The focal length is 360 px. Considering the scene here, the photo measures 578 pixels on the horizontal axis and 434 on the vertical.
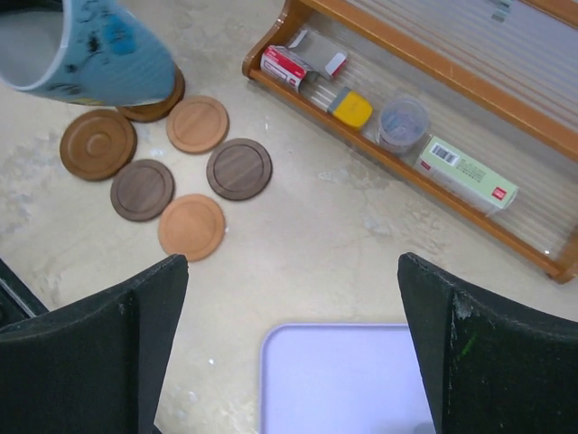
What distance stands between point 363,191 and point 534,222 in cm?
21.9

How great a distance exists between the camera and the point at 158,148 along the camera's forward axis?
0.505 meters

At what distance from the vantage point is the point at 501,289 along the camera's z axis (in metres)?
0.430

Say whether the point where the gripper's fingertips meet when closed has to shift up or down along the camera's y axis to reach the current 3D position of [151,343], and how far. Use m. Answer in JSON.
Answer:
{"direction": "down", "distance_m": 0.023}

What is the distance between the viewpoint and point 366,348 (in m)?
0.422

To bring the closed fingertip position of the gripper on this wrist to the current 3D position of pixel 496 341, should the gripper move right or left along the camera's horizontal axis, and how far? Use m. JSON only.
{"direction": "right", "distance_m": 0.045}

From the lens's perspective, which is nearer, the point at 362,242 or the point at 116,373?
the point at 116,373

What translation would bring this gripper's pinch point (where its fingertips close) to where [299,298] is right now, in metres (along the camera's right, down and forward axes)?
(0.007, 0.080, 0.293)

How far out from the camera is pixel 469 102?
490 millimetres

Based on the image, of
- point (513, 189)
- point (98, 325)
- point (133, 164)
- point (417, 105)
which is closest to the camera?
point (98, 325)

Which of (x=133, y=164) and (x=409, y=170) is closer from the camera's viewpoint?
(x=409, y=170)

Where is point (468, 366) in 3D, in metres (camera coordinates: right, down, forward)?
(0.044, 0.037, 0.090)

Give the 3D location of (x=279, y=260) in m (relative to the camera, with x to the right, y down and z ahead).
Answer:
(-0.020, 0.050, 0.456)

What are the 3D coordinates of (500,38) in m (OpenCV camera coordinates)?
(0.228, -0.202, 0.387)

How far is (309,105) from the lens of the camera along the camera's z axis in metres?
0.479

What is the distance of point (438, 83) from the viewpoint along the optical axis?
500 mm

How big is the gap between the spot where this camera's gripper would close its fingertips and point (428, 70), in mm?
273

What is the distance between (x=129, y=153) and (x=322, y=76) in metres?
0.295

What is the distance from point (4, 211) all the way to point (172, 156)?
25.3 cm

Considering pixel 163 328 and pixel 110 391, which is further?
pixel 163 328

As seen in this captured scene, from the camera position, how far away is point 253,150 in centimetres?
48.9

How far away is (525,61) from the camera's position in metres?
0.382

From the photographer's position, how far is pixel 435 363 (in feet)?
0.362

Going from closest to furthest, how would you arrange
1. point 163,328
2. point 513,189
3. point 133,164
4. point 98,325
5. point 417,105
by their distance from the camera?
point 98,325
point 163,328
point 513,189
point 417,105
point 133,164

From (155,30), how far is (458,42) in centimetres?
44.7

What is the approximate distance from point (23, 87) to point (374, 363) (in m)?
0.414

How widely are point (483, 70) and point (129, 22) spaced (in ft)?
1.171
